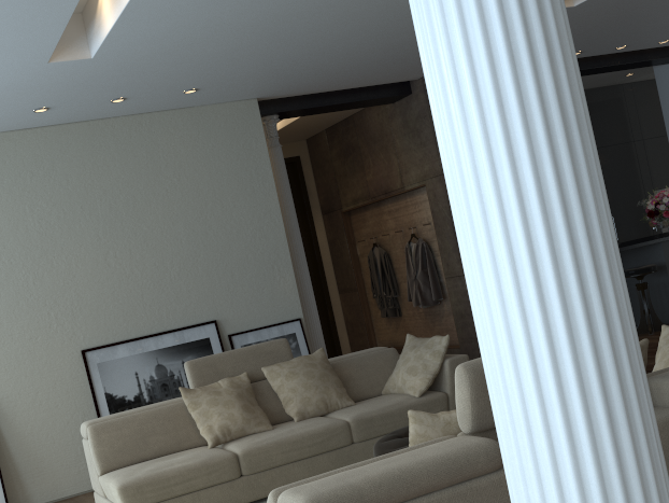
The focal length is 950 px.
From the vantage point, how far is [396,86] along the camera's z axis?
31.3 ft

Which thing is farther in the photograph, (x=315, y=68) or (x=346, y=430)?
(x=315, y=68)

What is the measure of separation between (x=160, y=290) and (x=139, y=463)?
7.24ft

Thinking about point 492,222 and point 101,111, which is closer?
point 492,222

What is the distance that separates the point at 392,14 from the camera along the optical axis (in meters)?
6.69

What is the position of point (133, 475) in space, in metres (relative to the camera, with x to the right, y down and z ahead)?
(-1.22, 1.37, 5.73)

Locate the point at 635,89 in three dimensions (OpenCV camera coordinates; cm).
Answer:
(414, -222, 1347)

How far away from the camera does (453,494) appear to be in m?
3.12

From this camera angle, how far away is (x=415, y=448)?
340 centimetres

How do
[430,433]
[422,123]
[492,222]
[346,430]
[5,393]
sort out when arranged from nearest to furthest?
[492,222]
[430,433]
[346,430]
[5,393]
[422,123]

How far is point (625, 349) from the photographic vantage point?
103 centimetres

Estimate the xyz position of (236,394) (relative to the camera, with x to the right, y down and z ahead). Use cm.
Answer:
(-67, 97, 641)

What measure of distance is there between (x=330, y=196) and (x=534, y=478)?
10.7m

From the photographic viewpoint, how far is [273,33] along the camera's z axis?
21.3ft

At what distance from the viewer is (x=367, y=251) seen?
11.3 m

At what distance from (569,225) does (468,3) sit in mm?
257

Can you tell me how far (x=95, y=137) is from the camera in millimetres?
7930

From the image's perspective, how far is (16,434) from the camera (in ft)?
24.3

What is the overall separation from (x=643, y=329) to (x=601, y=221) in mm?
9668

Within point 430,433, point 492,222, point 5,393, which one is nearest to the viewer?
point 492,222

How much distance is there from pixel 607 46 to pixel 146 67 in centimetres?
543

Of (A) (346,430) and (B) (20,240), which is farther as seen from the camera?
(B) (20,240)

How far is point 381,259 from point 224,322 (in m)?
3.09
